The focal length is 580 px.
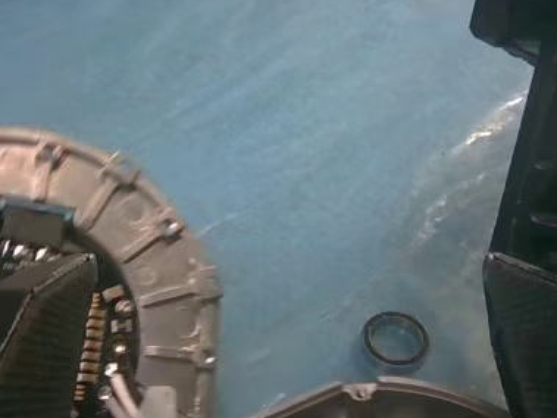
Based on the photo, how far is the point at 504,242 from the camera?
0.119m

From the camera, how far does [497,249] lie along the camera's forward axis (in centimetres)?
12.2

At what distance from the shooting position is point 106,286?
120 millimetres

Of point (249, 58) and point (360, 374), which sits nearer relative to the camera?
point (360, 374)

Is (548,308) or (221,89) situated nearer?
(548,308)

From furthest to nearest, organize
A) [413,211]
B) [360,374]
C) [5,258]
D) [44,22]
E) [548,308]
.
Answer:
[44,22] → [413,211] → [360,374] → [5,258] → [548,308]

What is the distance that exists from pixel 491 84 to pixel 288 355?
18.5 centimetres

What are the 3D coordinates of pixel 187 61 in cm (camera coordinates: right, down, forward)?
(-5.1, -8.2, 32.2)

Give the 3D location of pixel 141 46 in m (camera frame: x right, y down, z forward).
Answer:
(-0.080, -0.096, 0.337)

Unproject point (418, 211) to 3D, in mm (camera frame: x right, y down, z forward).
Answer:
(55, 1, 234)

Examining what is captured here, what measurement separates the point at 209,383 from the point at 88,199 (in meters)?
0.048

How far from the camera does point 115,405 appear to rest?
0.108m

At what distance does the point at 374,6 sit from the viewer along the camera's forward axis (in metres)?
0.366

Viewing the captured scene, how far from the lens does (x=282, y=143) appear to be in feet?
0.870

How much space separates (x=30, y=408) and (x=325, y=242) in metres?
0.161

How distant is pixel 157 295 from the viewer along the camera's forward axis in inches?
4.79

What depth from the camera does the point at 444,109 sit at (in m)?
0.283

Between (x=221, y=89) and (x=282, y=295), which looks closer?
(x=282, y=295)

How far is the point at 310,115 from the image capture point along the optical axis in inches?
11.07

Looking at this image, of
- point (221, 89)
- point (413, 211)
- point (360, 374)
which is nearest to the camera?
point (360, 374)

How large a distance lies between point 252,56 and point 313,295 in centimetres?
16.8

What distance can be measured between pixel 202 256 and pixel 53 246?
1.28 inches

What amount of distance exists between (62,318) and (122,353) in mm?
35
